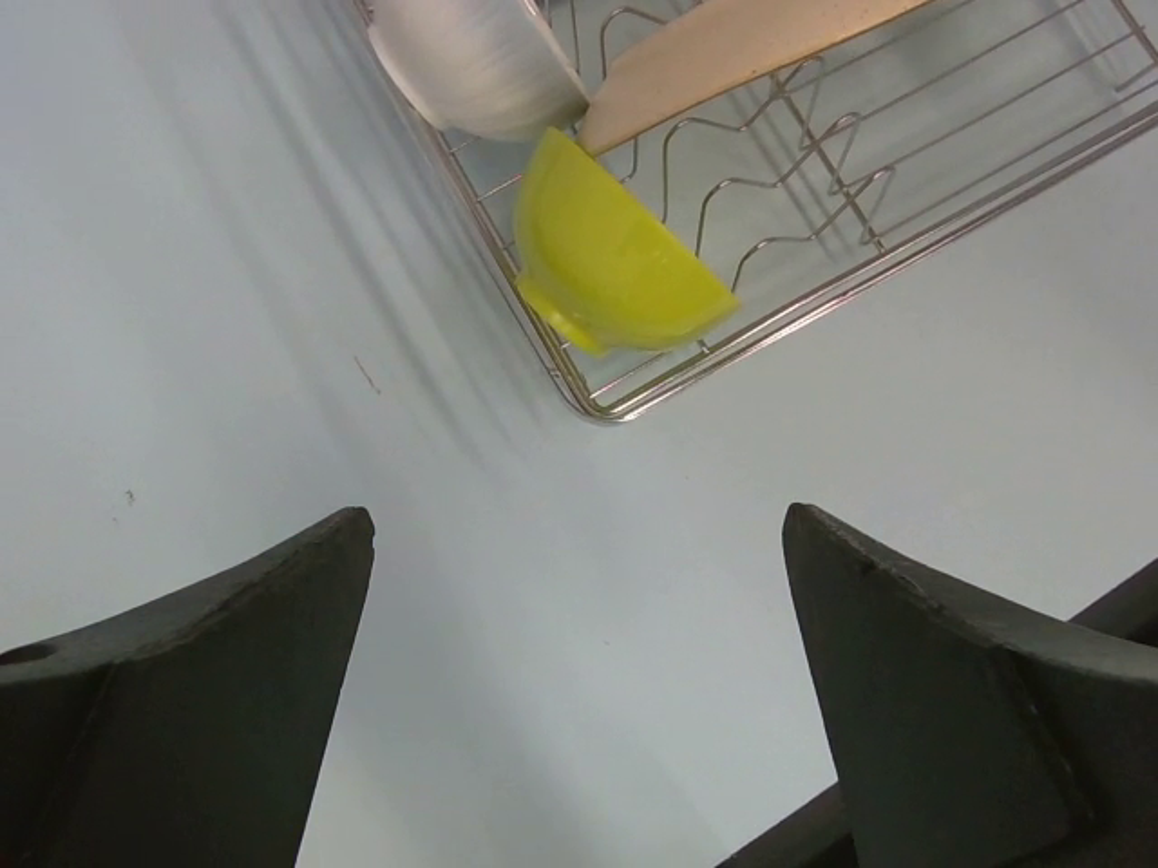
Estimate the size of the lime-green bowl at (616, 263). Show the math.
Actual size ≈ 9.2 cm
Edge pixels: (520, 189), (677, 347)
Size in the image = √((677 - 520)² + (347 - 189)²) = 223 px
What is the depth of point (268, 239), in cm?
38.2
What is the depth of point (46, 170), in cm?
38.2
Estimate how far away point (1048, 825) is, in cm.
6.9
